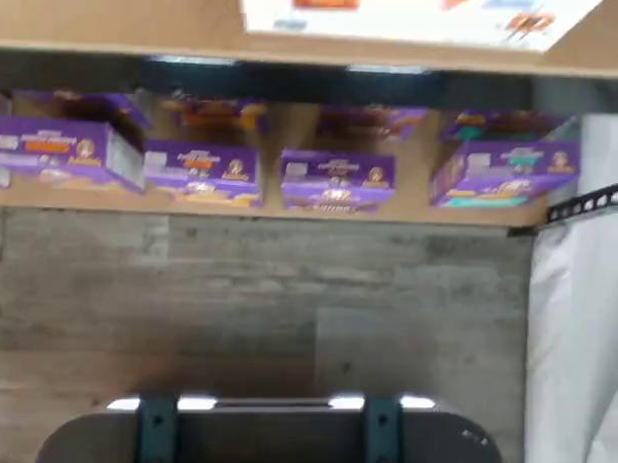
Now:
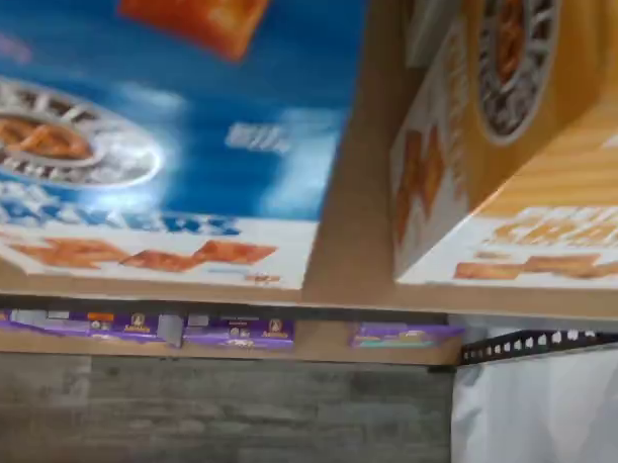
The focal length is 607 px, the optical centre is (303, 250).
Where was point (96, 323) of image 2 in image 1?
[194, 171]
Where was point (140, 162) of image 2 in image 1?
out of view
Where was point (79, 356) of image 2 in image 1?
[157, 216]
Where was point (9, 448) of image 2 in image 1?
[93, 304]
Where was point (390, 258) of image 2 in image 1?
out of view
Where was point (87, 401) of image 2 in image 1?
[167, 261]
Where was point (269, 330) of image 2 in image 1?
[369, 179]
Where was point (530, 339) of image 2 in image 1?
out of view
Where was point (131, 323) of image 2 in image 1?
[229, 172]
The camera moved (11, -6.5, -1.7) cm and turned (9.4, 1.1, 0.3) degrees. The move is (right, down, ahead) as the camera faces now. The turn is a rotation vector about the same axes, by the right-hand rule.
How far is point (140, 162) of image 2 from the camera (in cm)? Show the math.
Match in image 1: out of view, so can't triangulate
Estimated depth: about 15.3 cm
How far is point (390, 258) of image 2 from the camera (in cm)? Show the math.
Match in image 1: out of view, so can't triangulate
Estimated depth: about 32.5 cm
